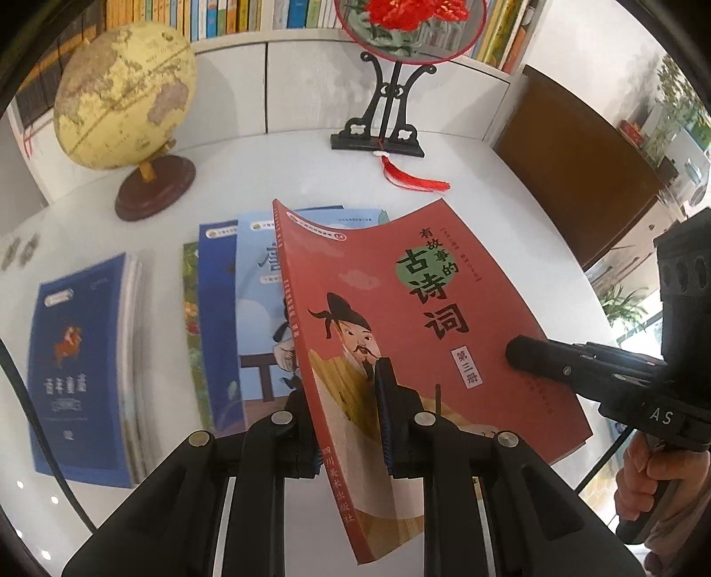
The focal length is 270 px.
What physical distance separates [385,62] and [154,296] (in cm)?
43.7

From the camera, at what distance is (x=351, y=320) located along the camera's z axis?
0.157 meters

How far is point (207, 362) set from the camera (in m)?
0.200

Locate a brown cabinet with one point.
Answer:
[578,178]

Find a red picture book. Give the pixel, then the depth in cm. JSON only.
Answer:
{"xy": [400, 311], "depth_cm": 17.9}

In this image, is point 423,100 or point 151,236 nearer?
point 151,236

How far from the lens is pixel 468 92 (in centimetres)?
40.2

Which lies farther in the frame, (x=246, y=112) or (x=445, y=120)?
(x=445, y=120)

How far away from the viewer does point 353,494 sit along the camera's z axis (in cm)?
7.0

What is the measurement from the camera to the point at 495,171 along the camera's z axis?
1.485ft

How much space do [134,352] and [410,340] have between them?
247 mm

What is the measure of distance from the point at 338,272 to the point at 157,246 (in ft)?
0.793

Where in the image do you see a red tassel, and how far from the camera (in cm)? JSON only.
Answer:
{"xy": [412, 181], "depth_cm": 37.1}

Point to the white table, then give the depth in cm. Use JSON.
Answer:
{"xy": [480, 213], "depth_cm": 37.1}

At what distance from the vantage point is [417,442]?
0.073 meters

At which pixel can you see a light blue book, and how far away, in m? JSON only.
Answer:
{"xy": [258, 284], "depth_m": 0.234}

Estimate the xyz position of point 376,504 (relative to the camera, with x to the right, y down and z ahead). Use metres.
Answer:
(0.008, 0.073, 0.075)

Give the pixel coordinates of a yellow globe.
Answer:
[125,98]

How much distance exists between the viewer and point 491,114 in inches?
17.90

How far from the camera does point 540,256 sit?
1.162ft

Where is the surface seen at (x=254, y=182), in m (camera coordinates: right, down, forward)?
(-0.133, -0.154, 0.331)

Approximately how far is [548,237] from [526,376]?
38.2cm

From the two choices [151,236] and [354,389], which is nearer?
[354,389]
